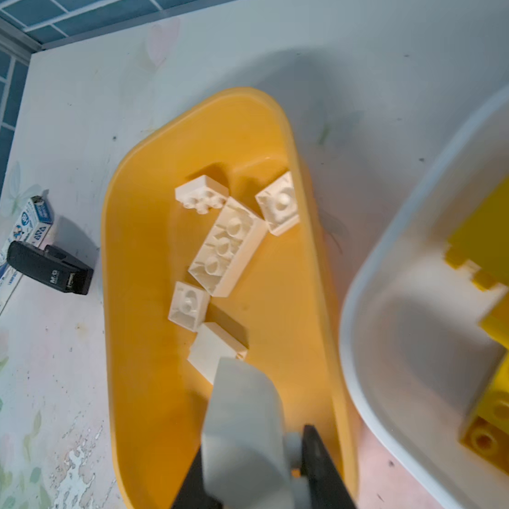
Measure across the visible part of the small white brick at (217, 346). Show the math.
True span ≈ 3.7 cm
Edge pixels: (196, 369), (229, 334)
Span in pixels = sqrt((229 - 196)^2 + (369 - 334)^2) = 48 px
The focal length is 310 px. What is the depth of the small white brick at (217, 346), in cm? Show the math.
Distance from the camera = focal length * true span / span in pixels = 310 * 3.7 / 48 = 23.9 cm
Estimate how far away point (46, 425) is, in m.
0.366
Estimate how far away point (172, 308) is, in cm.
26.1
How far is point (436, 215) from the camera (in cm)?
15.0
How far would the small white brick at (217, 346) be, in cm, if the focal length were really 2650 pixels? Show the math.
Distance from the camera = focal length * true span / span in pixels = 2650 * 3.7 / 48 = 204.3 cm
